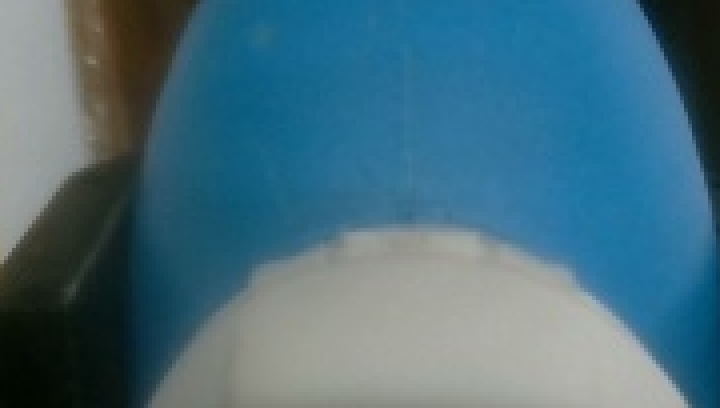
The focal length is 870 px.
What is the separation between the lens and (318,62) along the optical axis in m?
0.08

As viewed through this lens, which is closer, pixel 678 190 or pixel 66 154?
pixel 678 190

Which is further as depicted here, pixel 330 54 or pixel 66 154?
pixel 66 154

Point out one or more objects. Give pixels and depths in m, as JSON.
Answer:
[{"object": "blue bottle", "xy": [430, 166], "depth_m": 0.072}]

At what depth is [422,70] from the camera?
0.08 metres

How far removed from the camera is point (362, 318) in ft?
0.21

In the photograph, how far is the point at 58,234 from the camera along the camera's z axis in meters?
0.08

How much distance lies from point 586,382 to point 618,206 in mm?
20

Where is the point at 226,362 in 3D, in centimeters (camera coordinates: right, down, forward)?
(-1.0, 1.1, 6.3)

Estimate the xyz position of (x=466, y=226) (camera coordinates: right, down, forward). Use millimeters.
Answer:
(8, 2, 70)

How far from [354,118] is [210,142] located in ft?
0.05

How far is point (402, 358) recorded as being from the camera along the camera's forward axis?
6.1 centimetres

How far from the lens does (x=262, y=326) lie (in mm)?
64

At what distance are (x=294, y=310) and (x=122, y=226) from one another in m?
0.03

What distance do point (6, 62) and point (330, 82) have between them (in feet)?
0.91

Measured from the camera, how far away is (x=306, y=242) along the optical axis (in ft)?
0.23

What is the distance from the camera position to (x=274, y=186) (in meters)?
0.07

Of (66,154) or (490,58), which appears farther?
(66,154)
